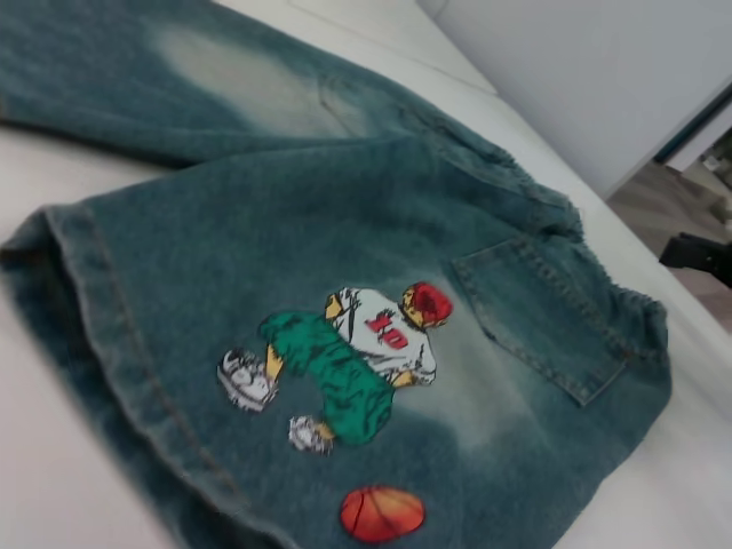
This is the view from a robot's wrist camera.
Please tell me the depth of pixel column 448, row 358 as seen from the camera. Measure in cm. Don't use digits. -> Thirty-five centimetres.
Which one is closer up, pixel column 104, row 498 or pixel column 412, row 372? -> Pixel column 104, row 498.
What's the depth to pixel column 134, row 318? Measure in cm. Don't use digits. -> Twenty-three centimetres.
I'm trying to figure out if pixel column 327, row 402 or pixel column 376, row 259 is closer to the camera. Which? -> Pixel column 327, row 402.
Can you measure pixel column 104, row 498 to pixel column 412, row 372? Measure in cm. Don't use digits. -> Sixteen centimetres.
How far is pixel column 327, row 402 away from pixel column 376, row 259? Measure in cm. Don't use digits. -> Thirteen centimetres.
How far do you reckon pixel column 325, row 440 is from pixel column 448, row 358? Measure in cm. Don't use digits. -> Eleven centimetres.
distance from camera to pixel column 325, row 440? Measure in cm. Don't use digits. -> Twenty-five centimetres.
